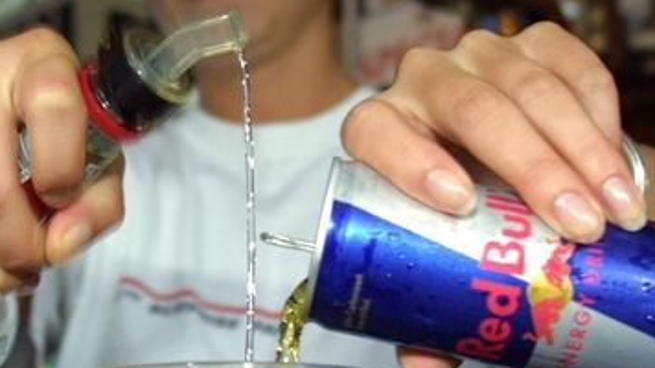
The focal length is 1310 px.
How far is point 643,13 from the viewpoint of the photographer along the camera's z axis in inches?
94.7

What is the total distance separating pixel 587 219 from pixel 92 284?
77 centimetres

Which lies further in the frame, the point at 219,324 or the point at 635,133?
the point at 635,133

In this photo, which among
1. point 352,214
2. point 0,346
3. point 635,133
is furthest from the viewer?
point 635,133

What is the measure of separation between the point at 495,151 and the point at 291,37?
79 cm

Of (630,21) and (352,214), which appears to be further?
(630,21)

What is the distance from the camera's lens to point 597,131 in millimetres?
694

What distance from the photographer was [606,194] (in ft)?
2.23

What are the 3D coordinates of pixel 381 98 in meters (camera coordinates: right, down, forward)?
(0.03, -0.05, 0.75)

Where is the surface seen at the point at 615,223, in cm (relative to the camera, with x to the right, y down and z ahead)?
(15, 2, 69)

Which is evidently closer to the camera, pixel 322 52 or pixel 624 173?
pixel 624 173

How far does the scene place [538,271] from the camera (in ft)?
2.22

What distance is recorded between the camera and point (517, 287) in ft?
2.22

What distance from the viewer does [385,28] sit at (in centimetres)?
286

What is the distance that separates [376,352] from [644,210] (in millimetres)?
588

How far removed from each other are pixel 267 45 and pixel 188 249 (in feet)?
0.81

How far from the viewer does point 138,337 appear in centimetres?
129

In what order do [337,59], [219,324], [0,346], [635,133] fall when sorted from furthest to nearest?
[635,133]
[337,59]
[219,324]
[0,346]

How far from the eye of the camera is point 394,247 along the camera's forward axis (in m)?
0.68

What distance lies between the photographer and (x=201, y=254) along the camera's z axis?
1356mm

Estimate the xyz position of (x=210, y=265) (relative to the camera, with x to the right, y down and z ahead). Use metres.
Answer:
(-0.12, 0.08, 1.35)

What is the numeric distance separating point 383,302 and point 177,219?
28.8 inches

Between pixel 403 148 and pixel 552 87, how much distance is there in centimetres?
9
